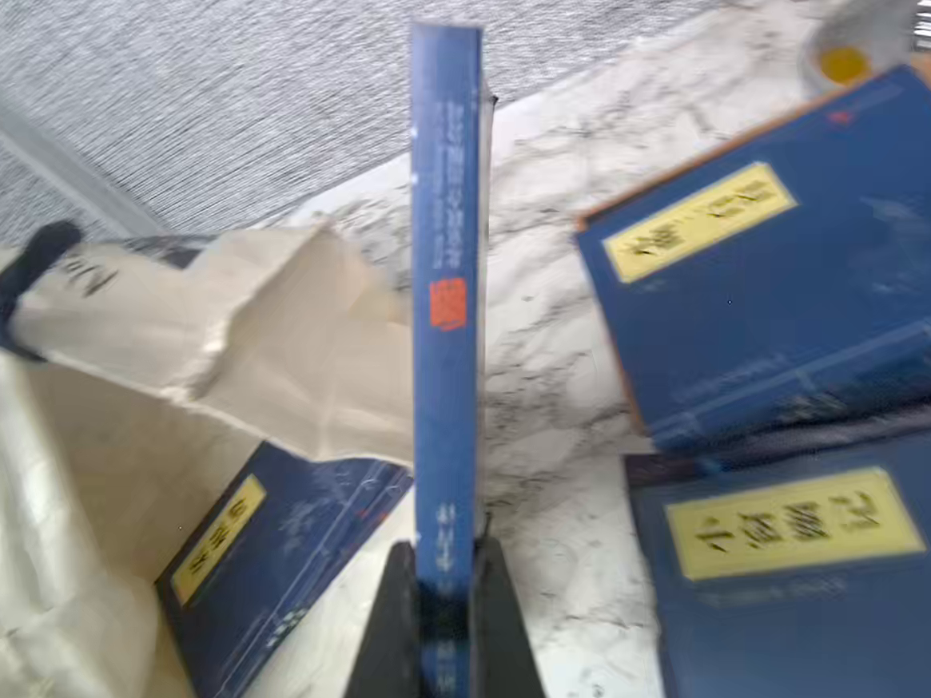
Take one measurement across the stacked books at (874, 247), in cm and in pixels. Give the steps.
Physical span ≈ 15.0 cm
Edge pixels: (823, 99), (926, 393)
Span in the image = √((926 - 823)² + (393 - 99)²) = 312 px
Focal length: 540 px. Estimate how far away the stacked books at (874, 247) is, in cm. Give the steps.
Depth = focal length × physical span / span in the image = 540 × 15.0 / 312 = 26.0 cm
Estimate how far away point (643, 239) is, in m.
0.320
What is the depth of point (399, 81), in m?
0.651
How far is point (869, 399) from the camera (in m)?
0.245
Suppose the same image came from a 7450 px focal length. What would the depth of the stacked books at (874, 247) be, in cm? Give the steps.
Depth = focal length × physical span / span in the image = 7450 × 15.0 / 312 = 358.2 cm
